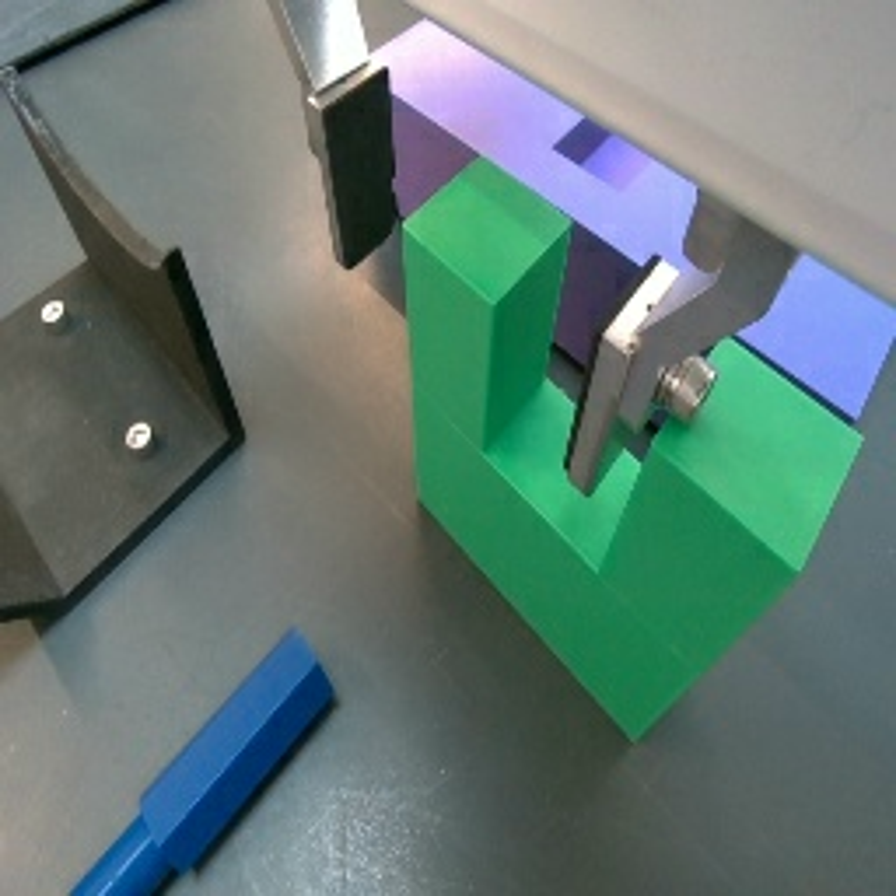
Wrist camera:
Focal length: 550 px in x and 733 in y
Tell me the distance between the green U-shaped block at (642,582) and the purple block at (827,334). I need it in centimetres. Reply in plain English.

Somewhere around 10.8 centimeters.

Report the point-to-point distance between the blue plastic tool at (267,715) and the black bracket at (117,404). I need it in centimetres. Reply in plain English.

Approximately 12.9 centimeters.

